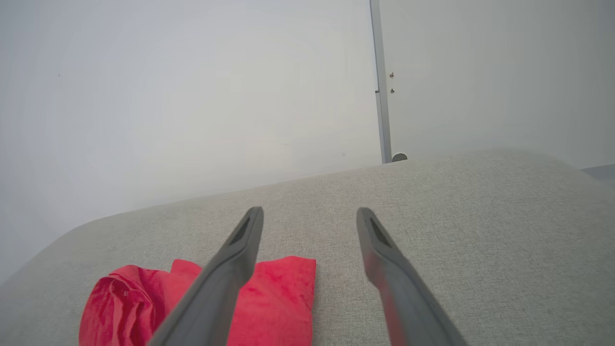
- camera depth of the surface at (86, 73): 23.8in
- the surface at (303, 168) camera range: 27.1in
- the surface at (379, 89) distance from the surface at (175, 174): 25.0in
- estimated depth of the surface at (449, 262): 9.2in
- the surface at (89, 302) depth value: 9.1in
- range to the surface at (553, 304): 7.2in
